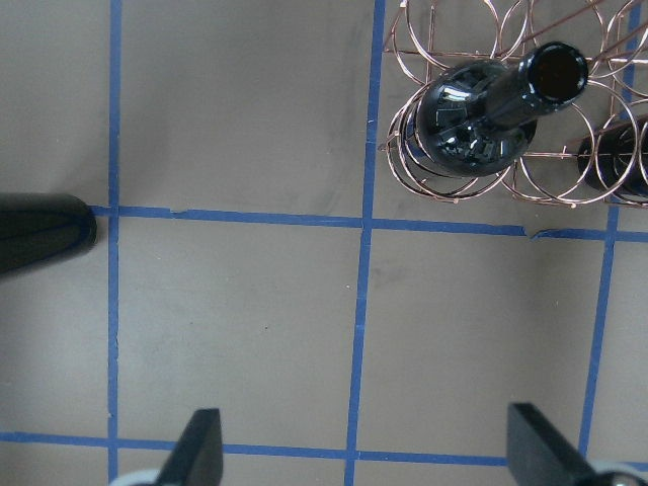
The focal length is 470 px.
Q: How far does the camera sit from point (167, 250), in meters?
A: 0.458 meters
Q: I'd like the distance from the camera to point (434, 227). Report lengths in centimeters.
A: 45.5 centimeters
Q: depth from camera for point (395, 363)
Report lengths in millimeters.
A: 471 millimeters
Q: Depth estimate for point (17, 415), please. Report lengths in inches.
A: 18.9 inches
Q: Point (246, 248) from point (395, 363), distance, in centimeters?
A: 18.8 centimeters
